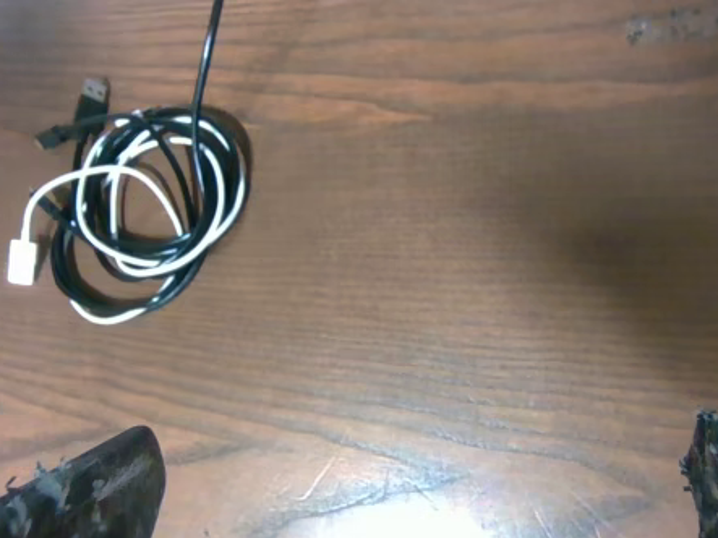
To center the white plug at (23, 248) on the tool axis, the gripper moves 9.6 inches left and 1.6 inches down.
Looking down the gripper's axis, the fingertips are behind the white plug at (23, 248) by 9.1 inches.
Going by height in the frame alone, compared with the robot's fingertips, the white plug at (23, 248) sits higher.
